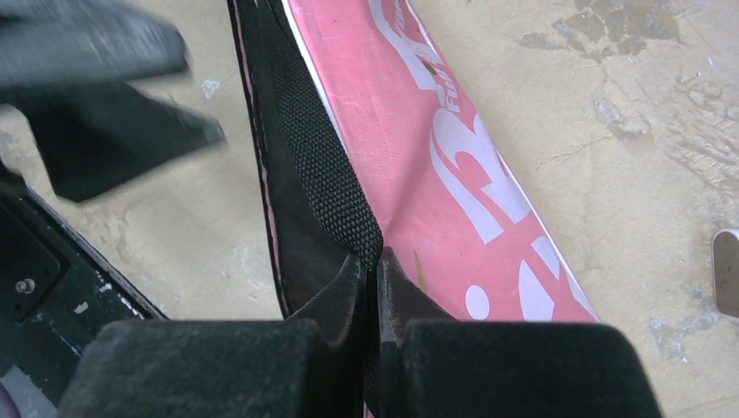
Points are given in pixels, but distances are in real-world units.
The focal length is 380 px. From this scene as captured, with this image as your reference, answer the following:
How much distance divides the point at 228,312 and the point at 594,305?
11.46 inches

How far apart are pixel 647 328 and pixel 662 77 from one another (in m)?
0.19

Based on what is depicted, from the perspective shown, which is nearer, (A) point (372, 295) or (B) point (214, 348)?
(B) point (214, 348)

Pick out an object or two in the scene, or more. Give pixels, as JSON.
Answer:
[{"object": "pink bag", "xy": [453, 148]}]

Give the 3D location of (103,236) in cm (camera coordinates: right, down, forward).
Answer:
(-24.7, 1.9, 33.8)

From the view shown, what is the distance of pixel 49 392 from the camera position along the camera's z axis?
327mm

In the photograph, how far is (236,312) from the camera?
31.8 cm

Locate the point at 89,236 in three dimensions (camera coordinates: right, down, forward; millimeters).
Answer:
(-261, 19, 339)

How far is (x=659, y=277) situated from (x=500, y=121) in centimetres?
16.5

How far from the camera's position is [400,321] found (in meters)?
0.08

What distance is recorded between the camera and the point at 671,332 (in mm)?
274

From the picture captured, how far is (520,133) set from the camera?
295mm

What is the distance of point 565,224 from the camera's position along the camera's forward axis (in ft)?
0.94

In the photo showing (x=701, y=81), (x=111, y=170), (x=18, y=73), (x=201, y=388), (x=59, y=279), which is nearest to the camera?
(x=201, y=388)

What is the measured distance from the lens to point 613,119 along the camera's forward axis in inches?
11.28

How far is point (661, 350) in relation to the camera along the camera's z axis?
0.899ft

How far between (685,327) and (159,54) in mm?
357

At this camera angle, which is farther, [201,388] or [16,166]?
[16,166]
